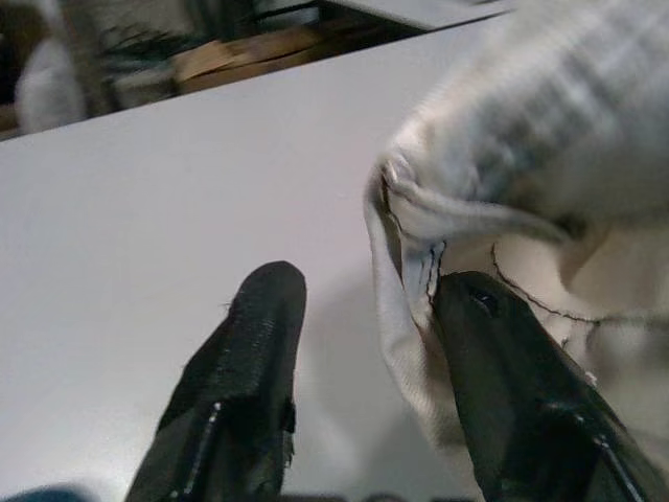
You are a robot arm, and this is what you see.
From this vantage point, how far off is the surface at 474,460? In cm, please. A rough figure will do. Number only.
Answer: 8
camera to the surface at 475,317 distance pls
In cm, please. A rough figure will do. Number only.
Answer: 8
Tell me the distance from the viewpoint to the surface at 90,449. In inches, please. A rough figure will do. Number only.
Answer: 8
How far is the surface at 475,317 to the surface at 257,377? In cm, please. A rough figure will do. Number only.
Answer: 4
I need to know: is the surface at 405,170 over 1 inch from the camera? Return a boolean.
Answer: true
